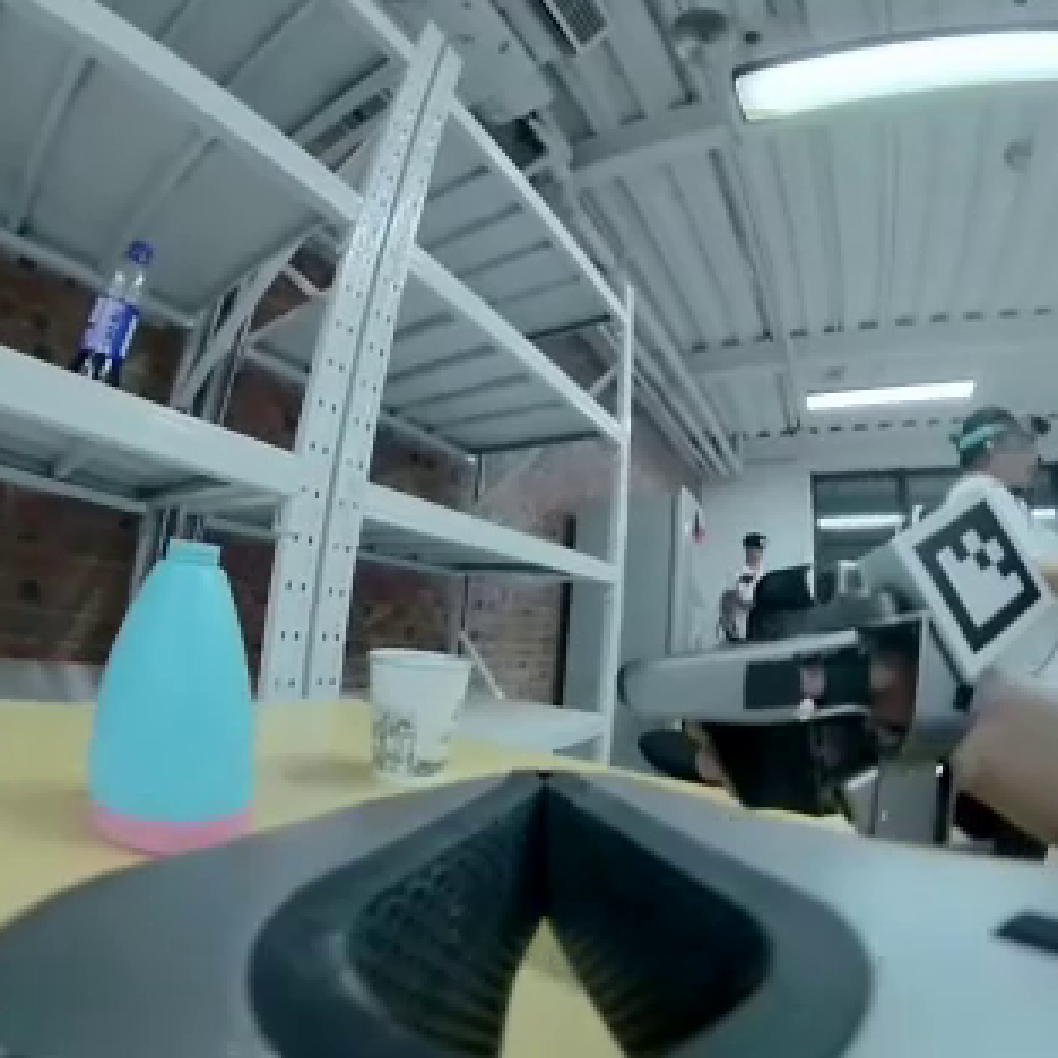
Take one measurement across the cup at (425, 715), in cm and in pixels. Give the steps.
Actual size ≈ 6.0 cm
Opposite edges: (374, 715), (459, 715)
Size in the image = 459 - 374 = 85 px
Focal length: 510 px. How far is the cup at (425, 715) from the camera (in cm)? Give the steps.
Depth = focal length · actual size / size in the image = 510 · 6.0 / 85 = 36.0 cm
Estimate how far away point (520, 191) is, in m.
1.076
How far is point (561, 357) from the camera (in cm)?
262.4
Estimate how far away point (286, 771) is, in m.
0.318
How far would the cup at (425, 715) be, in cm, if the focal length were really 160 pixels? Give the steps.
Depth = focal length · actual size / size in the image = 160 · 6.0 / 85 = 11.3 cm
